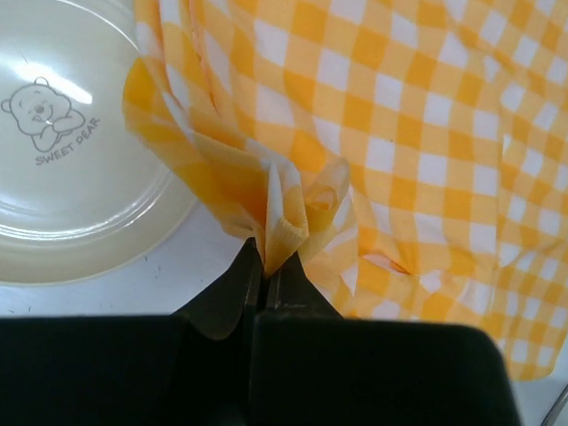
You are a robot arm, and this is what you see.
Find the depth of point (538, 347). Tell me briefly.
Relative to the camera, point (538, 347) sits at a depth of 18 in.
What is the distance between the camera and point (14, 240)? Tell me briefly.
In this image, the depth of point (14, 240) is roughly 10 in.
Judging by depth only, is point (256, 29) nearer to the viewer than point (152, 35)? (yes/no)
No
